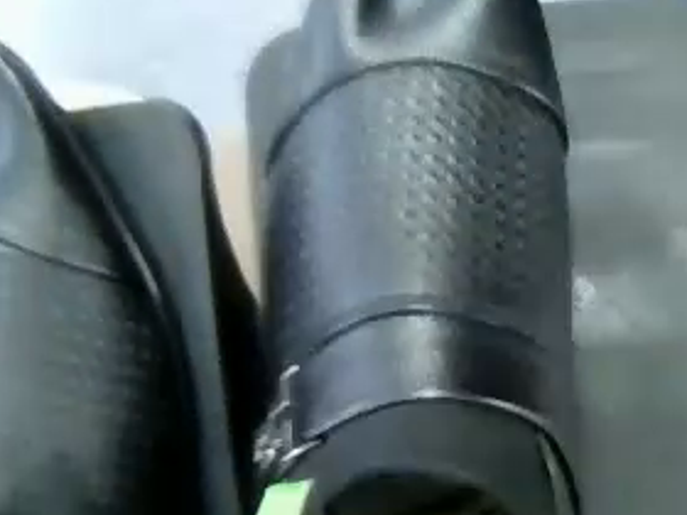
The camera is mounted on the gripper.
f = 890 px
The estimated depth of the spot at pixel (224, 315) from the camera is 27.5 centimeters.
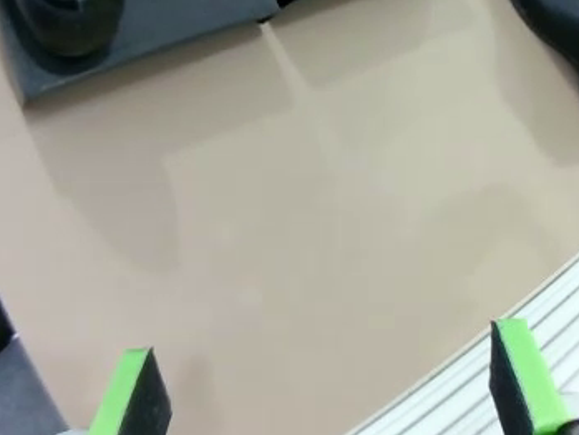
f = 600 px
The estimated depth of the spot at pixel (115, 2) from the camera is 35.4 centimeters.
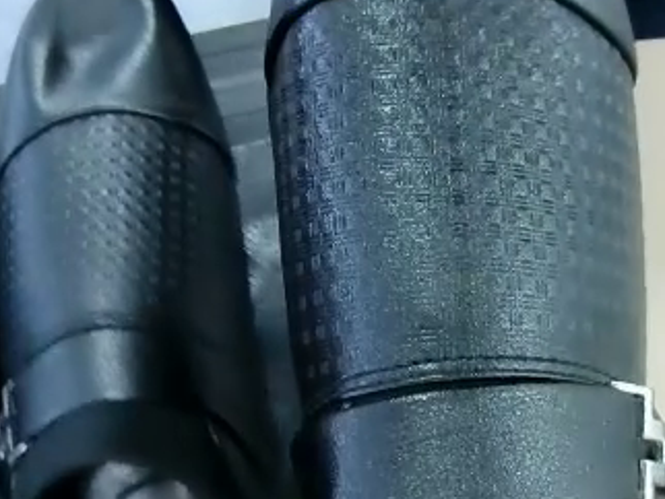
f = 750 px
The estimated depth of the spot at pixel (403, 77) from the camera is 11.9 centimeters.
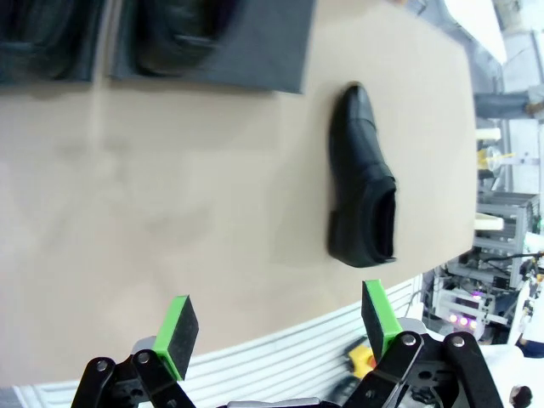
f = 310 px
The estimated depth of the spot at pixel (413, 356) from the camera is 8.1 centimeters.
